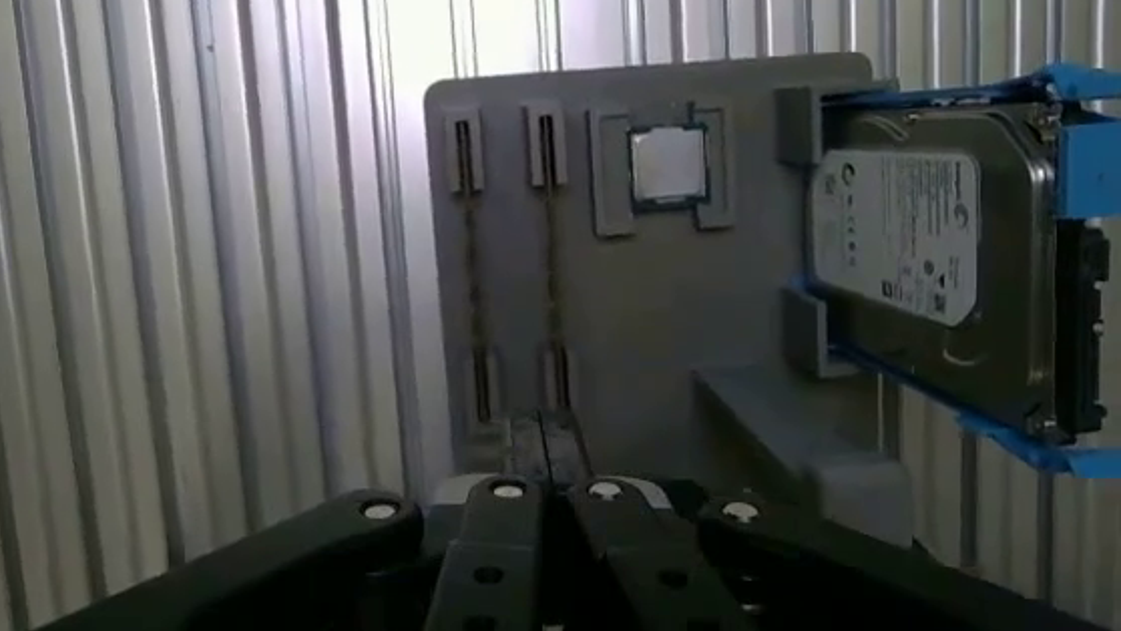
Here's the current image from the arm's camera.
Estimate the distance from the camera to the ram seen at [473, 262]. Give it in meters.
0.364
Please tell me the depth of the silver hard drive seen at [941, 254] as seen from the camera. Give it in meters.
0.266
how wide is the square silver processor chip seen at [669, 161], more than 0.01 metres?
Yes.
What depth does the camera see the flat grey plastic holder seen at [680, 314] at in meters?
0.370
What's the z-distance of the square silver processor chip seen at [669, 161] from the camera in meters?
0.351
